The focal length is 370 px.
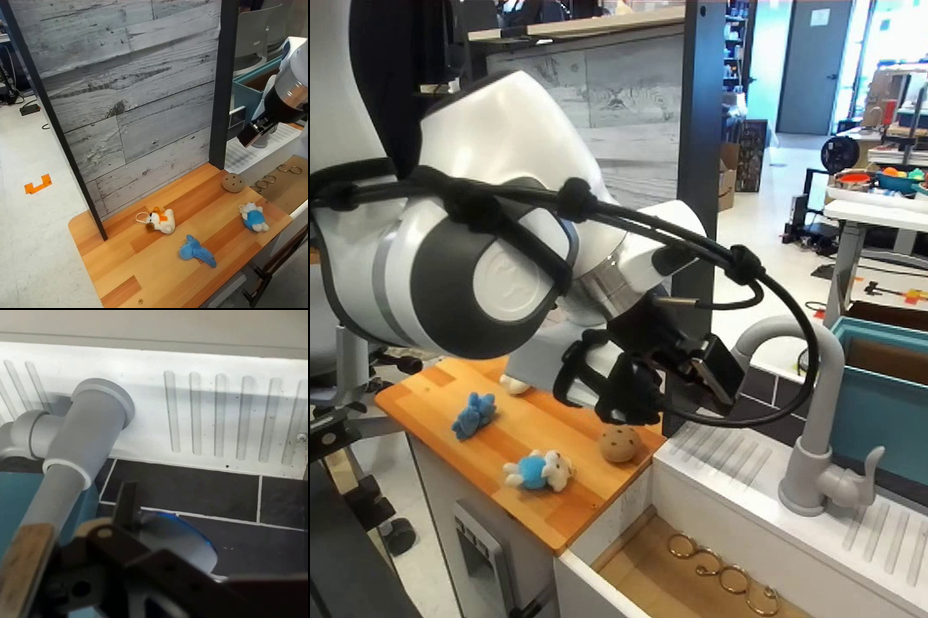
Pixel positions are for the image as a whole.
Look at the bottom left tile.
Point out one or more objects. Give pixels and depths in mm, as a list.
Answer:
- ribbed drainboard (207, 418): 288 mm
- sink basin (141, 312): 297 mm

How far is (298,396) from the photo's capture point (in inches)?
9.87

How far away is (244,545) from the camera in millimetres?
274

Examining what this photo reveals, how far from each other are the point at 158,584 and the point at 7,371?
10.84 inches

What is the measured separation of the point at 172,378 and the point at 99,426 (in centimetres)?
6.3

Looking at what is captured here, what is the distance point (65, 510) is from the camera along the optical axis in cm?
24.3

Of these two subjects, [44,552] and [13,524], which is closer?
[44,552]

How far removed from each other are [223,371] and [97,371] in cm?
9.6

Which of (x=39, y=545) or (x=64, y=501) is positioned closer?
(x=39, y=545)

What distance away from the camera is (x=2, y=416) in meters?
0.36

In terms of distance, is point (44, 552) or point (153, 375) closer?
point (44, 552)

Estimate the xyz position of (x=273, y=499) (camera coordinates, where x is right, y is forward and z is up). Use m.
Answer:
(0.097, 0.298, -0.029)

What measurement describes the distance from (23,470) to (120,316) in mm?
146

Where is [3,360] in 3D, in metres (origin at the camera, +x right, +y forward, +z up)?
(-0.119, 0.303, 0.082)

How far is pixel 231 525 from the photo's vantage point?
28.7 cm

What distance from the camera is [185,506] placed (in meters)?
0.30

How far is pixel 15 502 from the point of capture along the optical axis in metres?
0.28

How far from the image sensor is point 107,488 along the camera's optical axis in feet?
1.07
